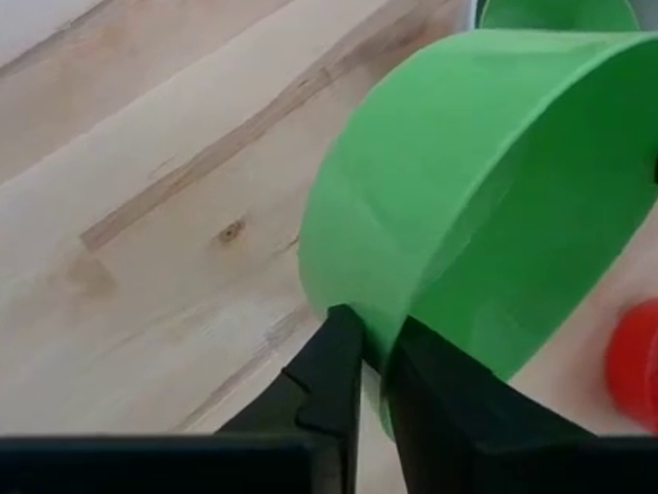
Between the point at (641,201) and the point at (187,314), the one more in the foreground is the point at (641,201).
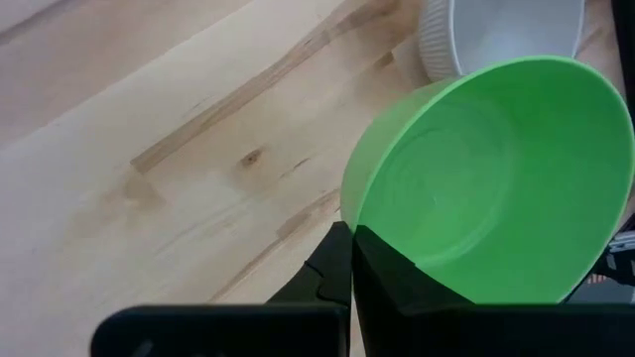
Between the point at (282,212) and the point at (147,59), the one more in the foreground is the point at (147,59).
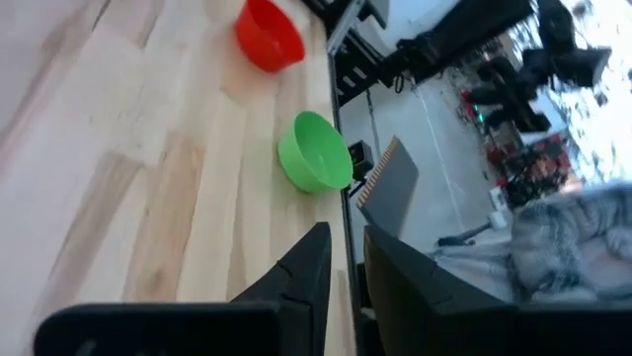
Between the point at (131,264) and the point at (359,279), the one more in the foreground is the point at (131,264).
